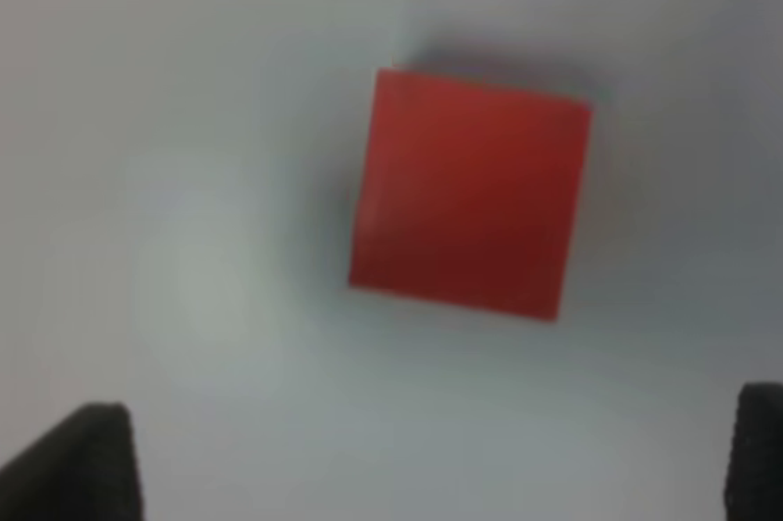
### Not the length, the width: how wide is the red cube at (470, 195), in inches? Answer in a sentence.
A gripper closing on the red cube at (470, 195) needs an opening of about 1.5 inches.

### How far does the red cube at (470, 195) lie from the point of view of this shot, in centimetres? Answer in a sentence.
Along the camera's viewing axis, the red cube at (470, 195) is 15.2 centimetres out.

